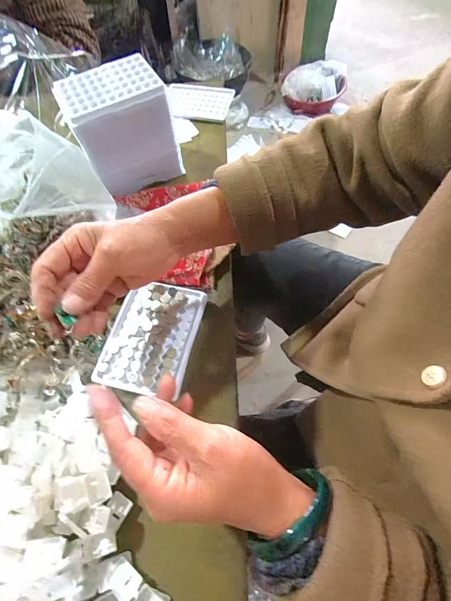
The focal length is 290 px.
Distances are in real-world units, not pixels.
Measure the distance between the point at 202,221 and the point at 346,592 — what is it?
0.921 ft

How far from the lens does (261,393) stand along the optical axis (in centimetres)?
97.8

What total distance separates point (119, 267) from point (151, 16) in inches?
72.06

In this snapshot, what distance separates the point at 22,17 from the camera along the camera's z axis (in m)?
0.636

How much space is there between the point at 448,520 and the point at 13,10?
3.423 feet

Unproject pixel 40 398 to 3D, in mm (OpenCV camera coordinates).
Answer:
(-195, 103, 309)

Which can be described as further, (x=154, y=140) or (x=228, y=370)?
(x=154, y=140)

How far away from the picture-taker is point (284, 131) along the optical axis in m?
1.575

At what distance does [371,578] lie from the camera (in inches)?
6.80

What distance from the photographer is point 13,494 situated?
0.797ft

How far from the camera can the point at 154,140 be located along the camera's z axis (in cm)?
41.0

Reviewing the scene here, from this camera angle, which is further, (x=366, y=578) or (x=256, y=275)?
(x=256, y=275)

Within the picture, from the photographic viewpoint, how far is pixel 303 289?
0.489 meters

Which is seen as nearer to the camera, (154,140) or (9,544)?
(9,544)

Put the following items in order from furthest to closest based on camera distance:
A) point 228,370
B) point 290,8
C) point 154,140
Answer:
point 290,8, point 154,140, point 228,370

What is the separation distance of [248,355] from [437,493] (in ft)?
2.294

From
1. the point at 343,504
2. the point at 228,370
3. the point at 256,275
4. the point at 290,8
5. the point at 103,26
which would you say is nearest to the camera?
the point at 343,504

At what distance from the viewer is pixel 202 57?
153.6 centimetres

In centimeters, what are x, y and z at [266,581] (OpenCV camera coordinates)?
(2.6, 17.9, 18.7)

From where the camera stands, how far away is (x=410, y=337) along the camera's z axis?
0.675 feet

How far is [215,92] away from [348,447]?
0.626m

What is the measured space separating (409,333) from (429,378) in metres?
0.032

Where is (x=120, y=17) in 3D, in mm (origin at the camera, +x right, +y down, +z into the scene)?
(-464, -1248, 1298)
